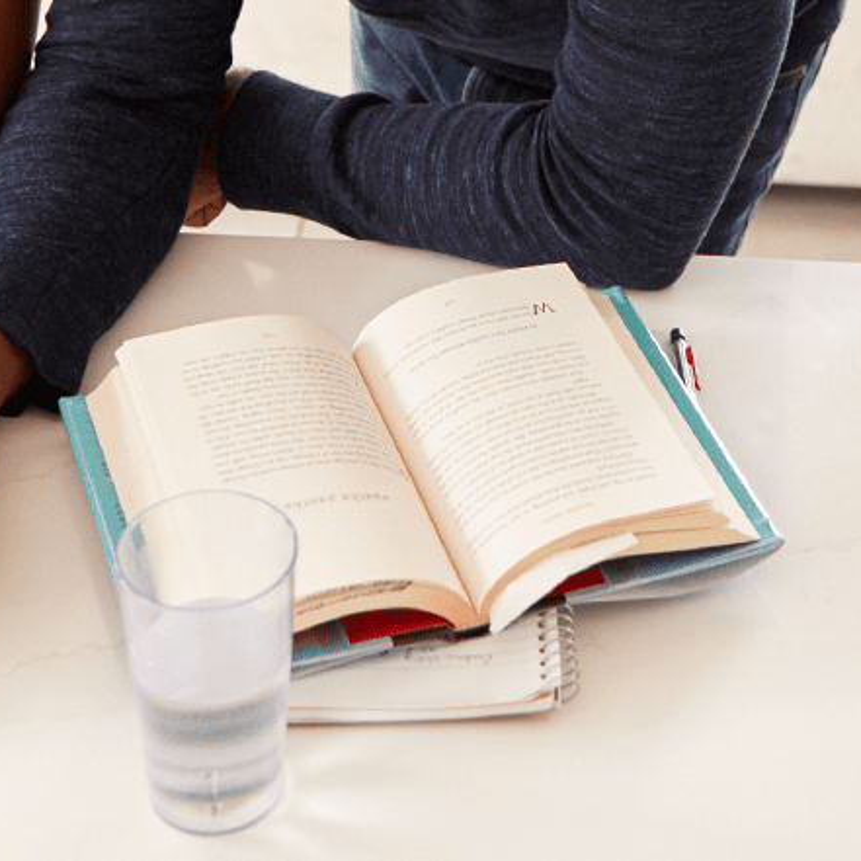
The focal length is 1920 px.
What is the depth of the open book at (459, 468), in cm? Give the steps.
Opposite edges: (102, 532), (703, 428)
True size ≈ 24.1 cm
Apparent size = √((703 - 102)² + (532 - 428)²) = 610 px
Depth = focal length · true size / apparent size = 1920 · 24.1 / 610 = 75.9 cm
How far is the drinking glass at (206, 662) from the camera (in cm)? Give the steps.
Opposite edges: (210, 489), (188, 833)
True size ≈ 10.8 cm
Apparent size = √((210 - 188)² + (833 - 489)²) = 345 px
Depth = focal length · true size / apparent size = 1920 · 10.8 / 345 = 60.1 cm
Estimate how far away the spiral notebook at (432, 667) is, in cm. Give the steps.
Opposite edges: (288, 723), (575, 649)
True size ≈ 10.5 cm
Apparent size = √((575 - 288)² + (723 - 649)²) = 296 px
Depth = focal length · true size / apparent size = 1920 · 10.5 / 296 = 68.1 cm
